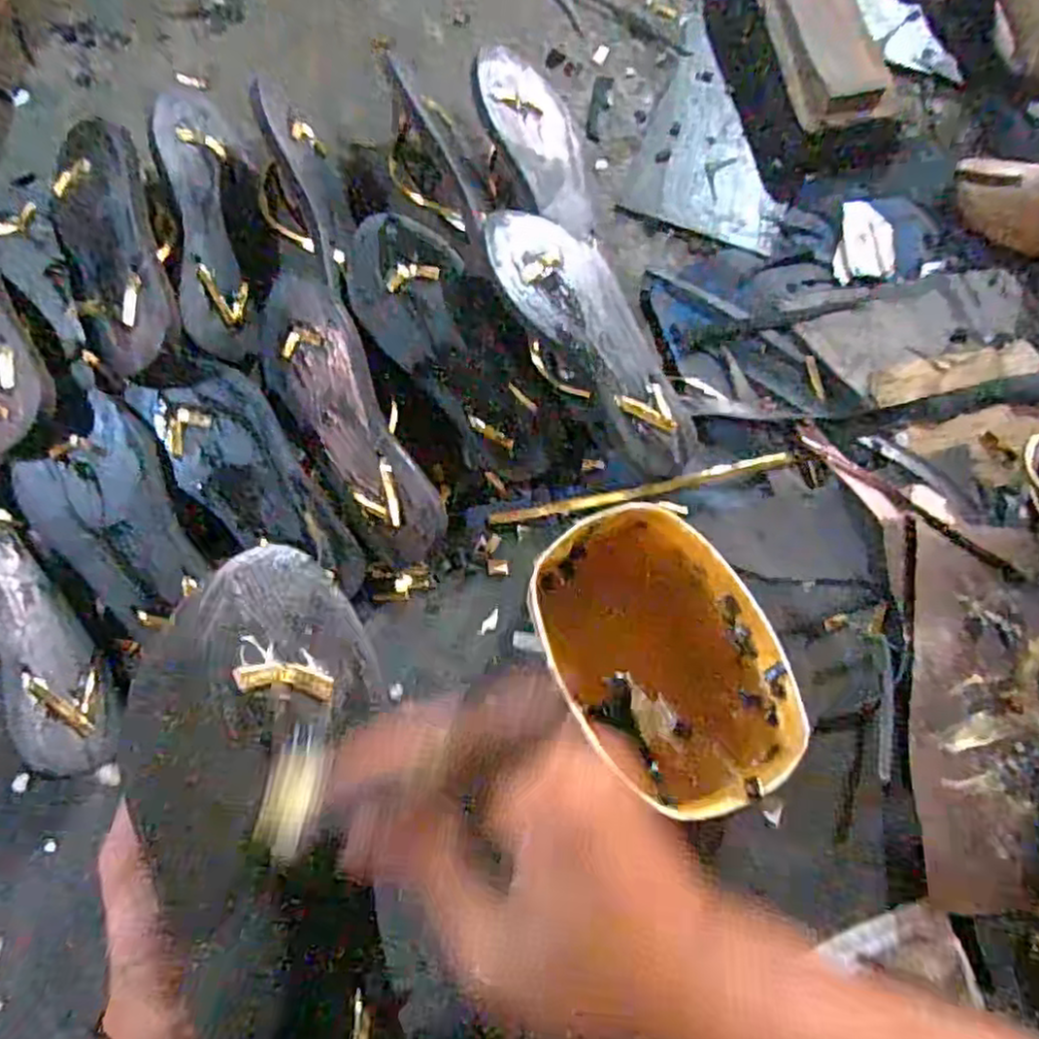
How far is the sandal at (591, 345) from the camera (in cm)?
55.5
